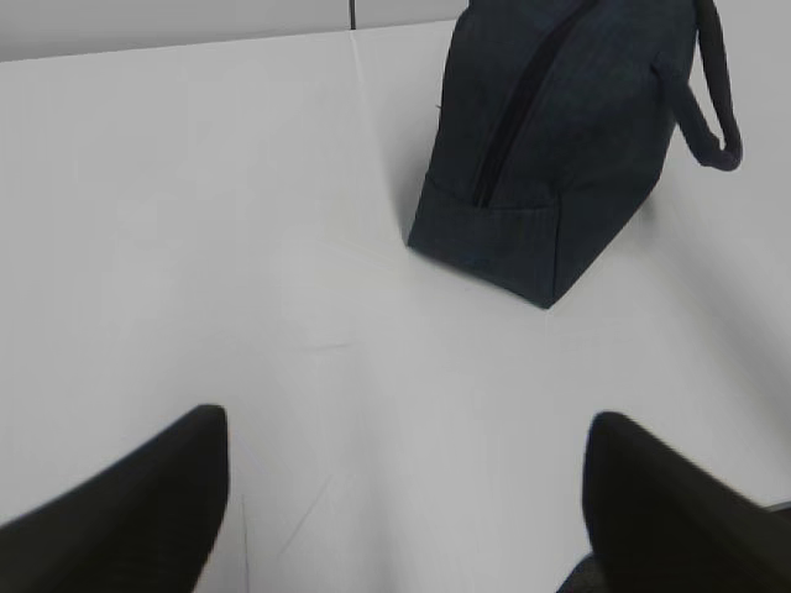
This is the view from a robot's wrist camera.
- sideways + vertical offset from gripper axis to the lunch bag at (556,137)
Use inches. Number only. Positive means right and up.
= 3.4, 1.0
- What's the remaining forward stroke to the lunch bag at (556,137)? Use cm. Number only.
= 25.5
